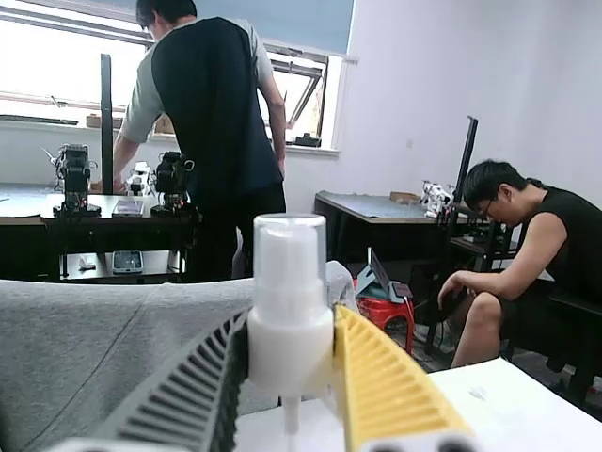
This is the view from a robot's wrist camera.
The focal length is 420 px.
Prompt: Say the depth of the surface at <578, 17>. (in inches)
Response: 104.6

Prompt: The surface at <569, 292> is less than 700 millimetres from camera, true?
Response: no

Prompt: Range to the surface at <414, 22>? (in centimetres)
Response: 256.3

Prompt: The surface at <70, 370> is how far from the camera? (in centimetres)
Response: 48.0

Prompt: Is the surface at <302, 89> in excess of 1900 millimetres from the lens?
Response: yes

